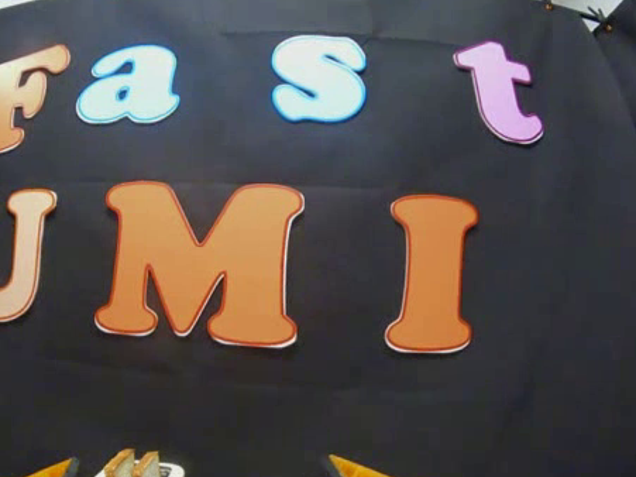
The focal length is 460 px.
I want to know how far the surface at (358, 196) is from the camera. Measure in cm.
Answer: ~78.0 cm.
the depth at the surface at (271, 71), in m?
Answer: ~0.868 m.
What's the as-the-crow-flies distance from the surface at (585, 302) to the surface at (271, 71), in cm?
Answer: ~77.6 cm.
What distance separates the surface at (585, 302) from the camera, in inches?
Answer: ~29.4 in.
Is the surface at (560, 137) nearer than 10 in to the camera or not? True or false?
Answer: False.
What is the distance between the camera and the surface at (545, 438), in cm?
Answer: ~68.6 cm.
